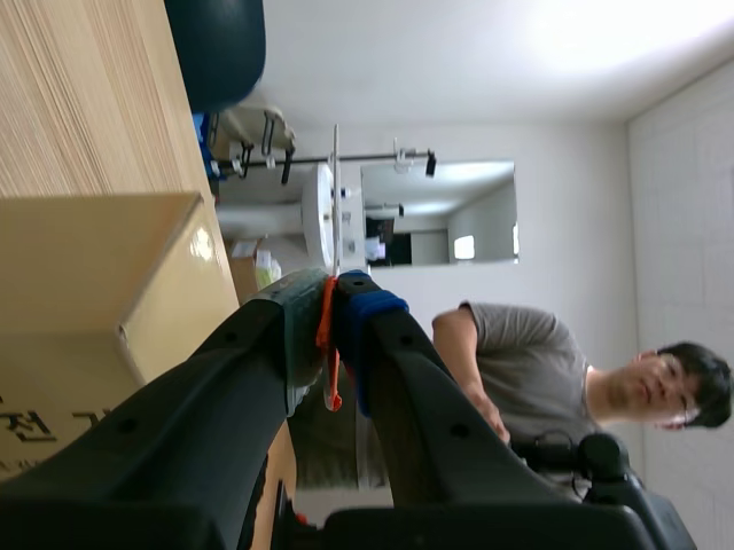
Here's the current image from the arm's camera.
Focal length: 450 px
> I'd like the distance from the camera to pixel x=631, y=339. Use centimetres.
257
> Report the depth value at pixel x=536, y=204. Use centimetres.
259
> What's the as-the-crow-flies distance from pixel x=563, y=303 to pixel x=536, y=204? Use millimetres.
593
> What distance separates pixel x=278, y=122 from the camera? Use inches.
82
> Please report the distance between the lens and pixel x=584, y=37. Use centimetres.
170
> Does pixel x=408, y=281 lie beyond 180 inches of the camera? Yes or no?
No
